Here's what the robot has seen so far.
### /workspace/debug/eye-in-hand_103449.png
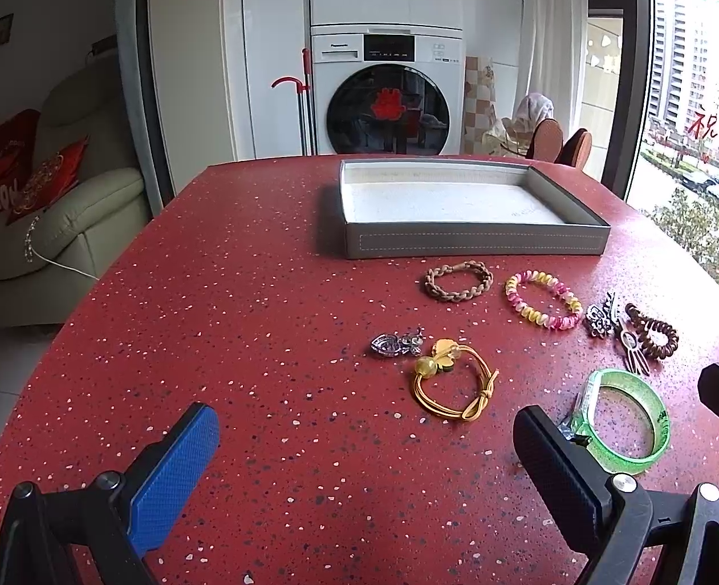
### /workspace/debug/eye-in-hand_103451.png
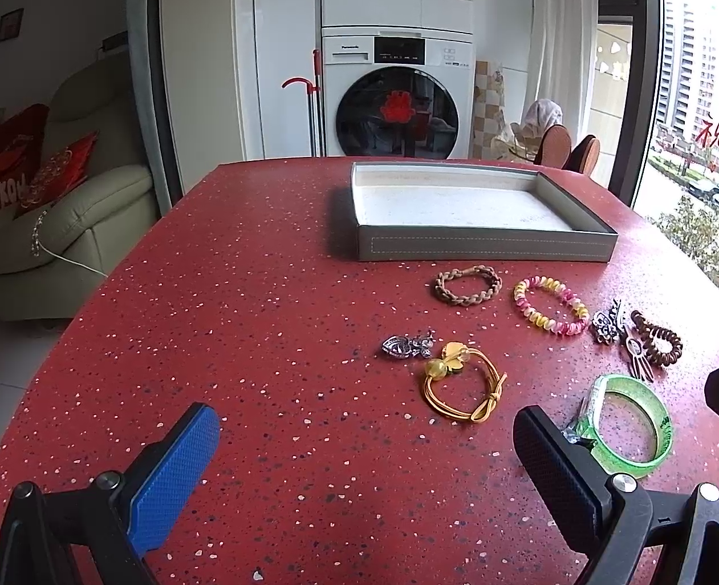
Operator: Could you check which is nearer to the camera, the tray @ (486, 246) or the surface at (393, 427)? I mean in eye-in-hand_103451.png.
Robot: The surface at (393, 427)
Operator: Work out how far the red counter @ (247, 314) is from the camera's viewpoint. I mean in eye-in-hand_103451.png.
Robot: 26.6 cm
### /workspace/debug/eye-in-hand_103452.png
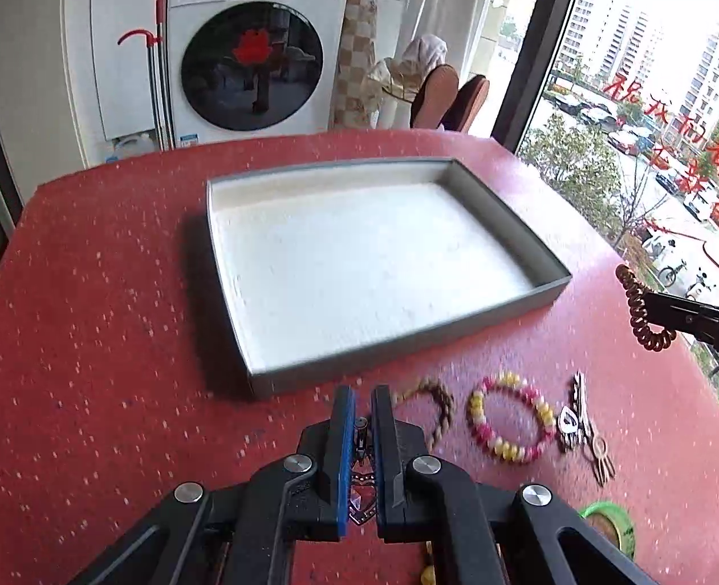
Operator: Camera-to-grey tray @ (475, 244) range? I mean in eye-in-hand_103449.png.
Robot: 31.5 cm
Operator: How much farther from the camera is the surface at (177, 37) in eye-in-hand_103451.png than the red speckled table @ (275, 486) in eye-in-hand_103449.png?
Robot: 63.9 cm
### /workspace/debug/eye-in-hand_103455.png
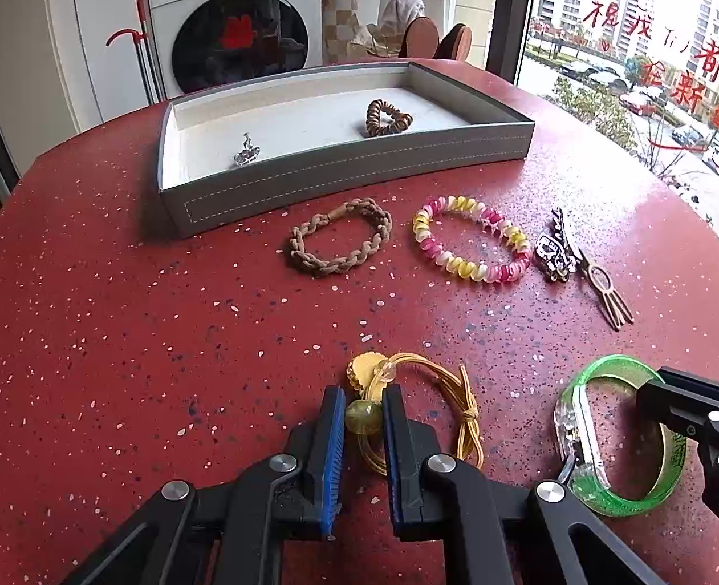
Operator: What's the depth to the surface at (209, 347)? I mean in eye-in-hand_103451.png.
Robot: 23.7 cm
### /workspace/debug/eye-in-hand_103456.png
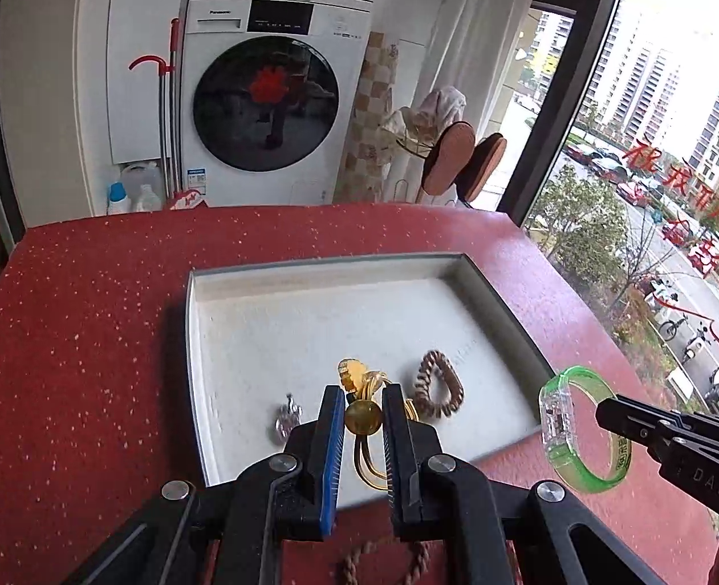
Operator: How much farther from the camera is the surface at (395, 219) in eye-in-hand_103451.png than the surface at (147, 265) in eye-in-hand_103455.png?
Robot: 20.6 cm
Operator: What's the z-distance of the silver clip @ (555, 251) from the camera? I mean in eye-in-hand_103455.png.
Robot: 18.5 cm
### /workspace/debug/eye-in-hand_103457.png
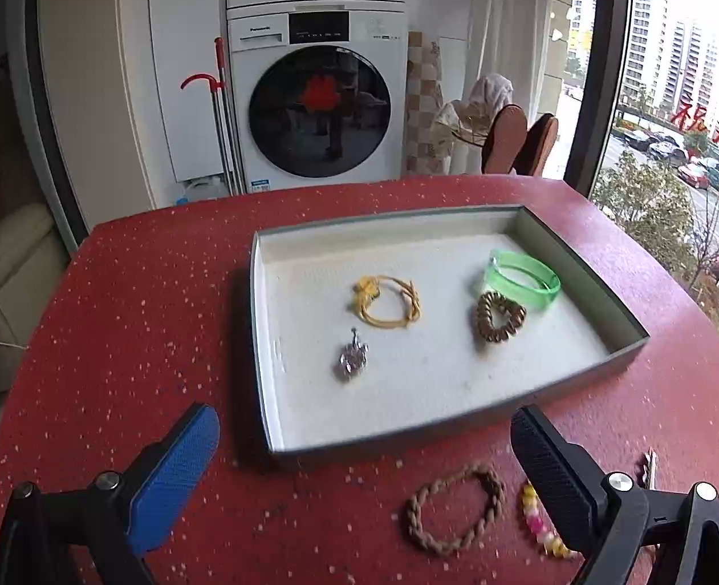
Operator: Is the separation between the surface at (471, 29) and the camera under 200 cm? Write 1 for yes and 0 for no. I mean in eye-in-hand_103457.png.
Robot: 1
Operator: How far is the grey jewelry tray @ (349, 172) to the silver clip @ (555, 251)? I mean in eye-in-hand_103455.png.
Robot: 13.5 cm
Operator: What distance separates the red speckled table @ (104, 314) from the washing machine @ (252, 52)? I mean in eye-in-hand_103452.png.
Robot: 108.1 cm
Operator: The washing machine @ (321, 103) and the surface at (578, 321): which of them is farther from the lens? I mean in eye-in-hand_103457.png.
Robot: The washing machine @ (321, 103)
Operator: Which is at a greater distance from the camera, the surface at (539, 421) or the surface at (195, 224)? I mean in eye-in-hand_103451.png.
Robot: The surface at (195, 224)
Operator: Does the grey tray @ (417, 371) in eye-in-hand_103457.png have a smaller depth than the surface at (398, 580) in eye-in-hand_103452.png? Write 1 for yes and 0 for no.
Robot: 0
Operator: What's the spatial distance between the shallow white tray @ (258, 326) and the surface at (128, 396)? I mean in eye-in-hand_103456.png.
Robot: 12.7 cm
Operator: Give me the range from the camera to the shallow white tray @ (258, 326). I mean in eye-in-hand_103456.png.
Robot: 29.4 cm
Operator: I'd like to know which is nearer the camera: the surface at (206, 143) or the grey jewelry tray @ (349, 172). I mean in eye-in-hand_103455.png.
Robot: The grey jewelry tray @ (349, 172)
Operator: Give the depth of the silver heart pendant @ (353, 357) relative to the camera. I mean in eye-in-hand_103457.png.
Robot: 23.3 cm
